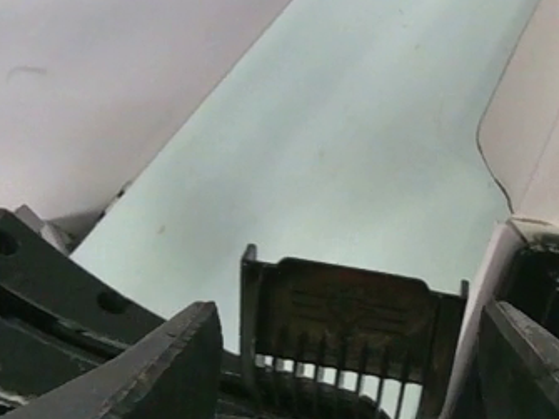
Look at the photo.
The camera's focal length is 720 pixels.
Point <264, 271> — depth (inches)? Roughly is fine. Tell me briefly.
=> About 6 inches from the camera.
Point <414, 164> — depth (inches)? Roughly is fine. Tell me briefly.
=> About 21 inches from the camera.
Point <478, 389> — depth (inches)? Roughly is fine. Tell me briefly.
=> About 14 inches from the camera.
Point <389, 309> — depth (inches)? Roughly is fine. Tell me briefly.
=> About 6 inches from the camera.
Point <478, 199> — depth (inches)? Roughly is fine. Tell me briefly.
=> About 19 inches from the camera.
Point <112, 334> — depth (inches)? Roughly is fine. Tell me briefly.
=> About 8 inches from the camera.
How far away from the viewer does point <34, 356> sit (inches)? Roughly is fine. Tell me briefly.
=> Estimated at 7 inches.
